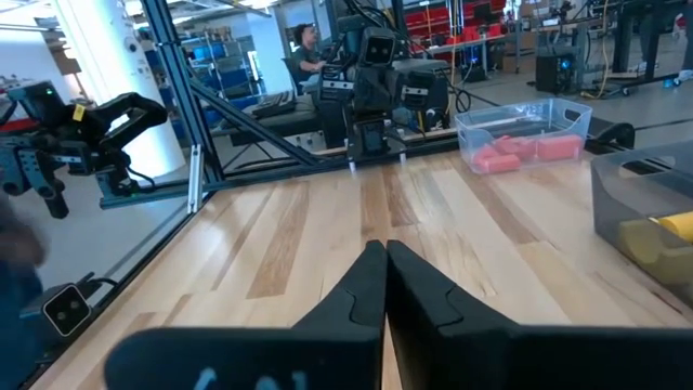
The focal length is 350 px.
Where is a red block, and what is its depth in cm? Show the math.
Pixel: (557, 147)
Endpoints: (538, 150), (581, 145)
Span in the image = sqrt((581 - 538)^2 + (150 - 145)^2) = 43 px
Actual span ≈ 7.0 cm
Depth = focal length * actual span / span in the image = 350 * 7.0 / 43 = 57.0 cm
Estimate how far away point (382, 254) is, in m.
0.095
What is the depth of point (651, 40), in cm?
412.2
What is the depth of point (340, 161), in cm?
75.8
